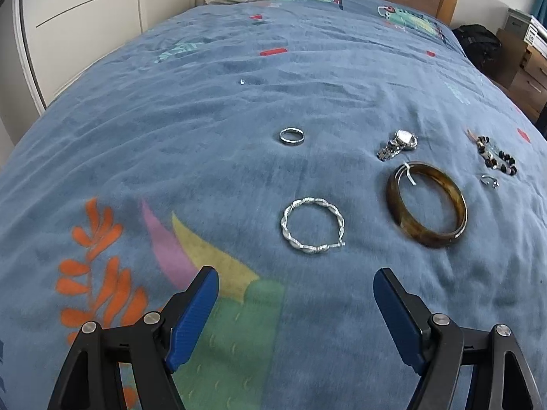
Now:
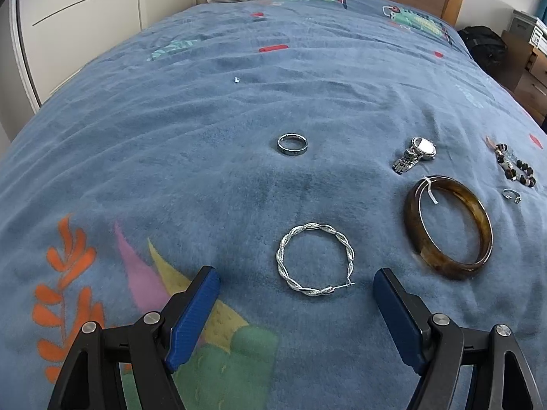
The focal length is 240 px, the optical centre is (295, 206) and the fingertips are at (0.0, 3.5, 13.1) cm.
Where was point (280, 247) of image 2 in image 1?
[283, 216]
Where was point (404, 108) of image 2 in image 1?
[391, 105]
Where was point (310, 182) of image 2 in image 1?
[307, 165]
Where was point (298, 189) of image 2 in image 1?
[297, 171]
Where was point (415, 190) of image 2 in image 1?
[395, 173]
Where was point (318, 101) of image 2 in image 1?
[314, 100]
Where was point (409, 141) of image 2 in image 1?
[393, 134]
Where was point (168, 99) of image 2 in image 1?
[181, 97]
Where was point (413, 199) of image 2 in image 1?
[393, 181]
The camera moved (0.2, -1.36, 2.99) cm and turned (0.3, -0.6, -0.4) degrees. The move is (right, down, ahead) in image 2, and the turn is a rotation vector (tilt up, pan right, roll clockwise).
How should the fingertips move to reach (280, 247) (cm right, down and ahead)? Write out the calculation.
In image 1: (283, 216)
Lens distortion: small
Corrected for the turn = (283, 216) rotated by (-0.3, 0.6, 0.4) degrees = (285, 217)
Parallax in y = 217 - 247 = -30 px
Pixels from centre = 217 - 206 = 11 px
Depth = (focal length * move down - pixels from centre * move ahead) / parallax = (240 * (-1.36) - 11 * 2.99) / (-30) = (-326.4 - 32.89) / (-30) = -359.29 / (-30) = 12.0 cm
Right of the camera = (x - centre x) * depth / focal length = (280 - 295) * 12.0 / 240 = -0.8 cm
Down from the camera = (y - centre y) * depth / focal length = (247 - 206) * 12.0 / 240 = 2.0 cm
Offset = (right, down, depth) - fingertips = (-0.8, 2.0, 12.0) - (0.0, 3.5, 13.1) = (-0.8, -1.5, -1.1) cm
If I closed now, would that point be between the fingertips? maybe
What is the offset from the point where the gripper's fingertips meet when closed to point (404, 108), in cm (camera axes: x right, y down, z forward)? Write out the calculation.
In image 1: (391, 105)
Lens distortion: too large to triangulate
Estimated depth ≈ 21.1 cm
Right of the camera ≈ 11.2 cm
Down from the camera ≈ -9.9 cm
Offset = (right, down, depth) - fingertips = (11.2, -9.9, 21.1) - (0.0, 3.5, 13.1) = (11.2, -13.4, 8.0) cm
If I closed now, would that point be between the fingertips? no
